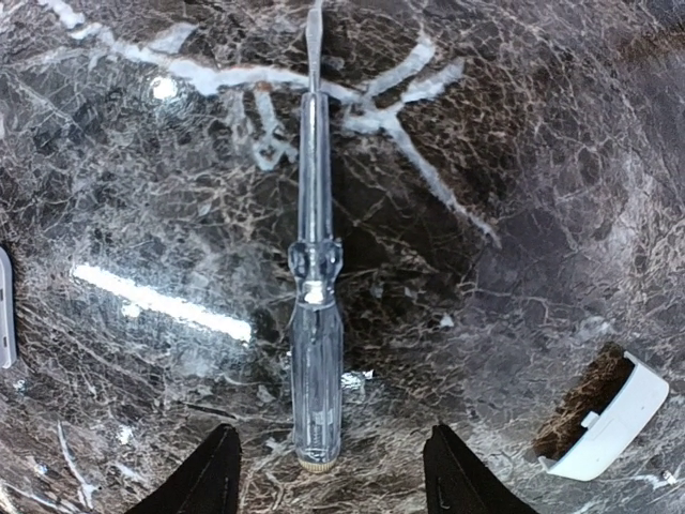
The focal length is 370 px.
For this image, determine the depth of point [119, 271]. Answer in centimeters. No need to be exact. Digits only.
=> 10
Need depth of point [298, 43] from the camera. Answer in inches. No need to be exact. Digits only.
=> 3
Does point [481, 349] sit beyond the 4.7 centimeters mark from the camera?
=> Yes
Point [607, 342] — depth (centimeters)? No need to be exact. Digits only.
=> 10
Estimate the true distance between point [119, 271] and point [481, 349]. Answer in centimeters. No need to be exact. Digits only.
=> 11
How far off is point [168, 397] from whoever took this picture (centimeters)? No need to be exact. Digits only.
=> 11
